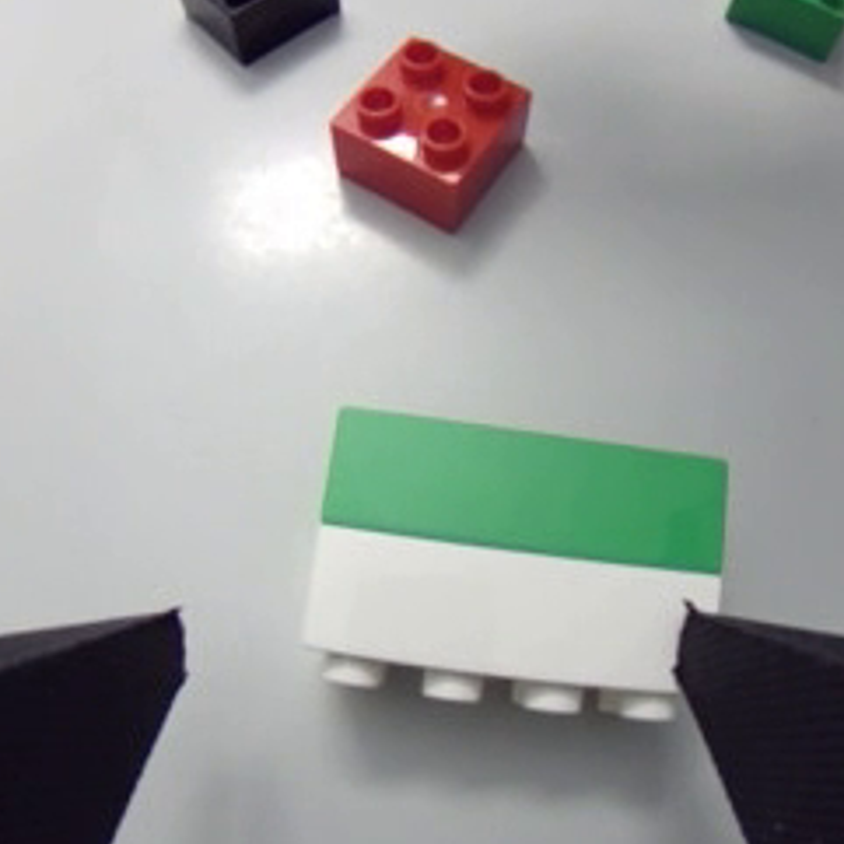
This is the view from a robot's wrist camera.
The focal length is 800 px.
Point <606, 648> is 3.1 cm above the table.
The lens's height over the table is 15.0 cm.
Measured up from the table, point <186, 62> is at 0.0 cm.
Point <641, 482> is 3.2 cm above the table.
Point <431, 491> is 3.2 cm above the table.
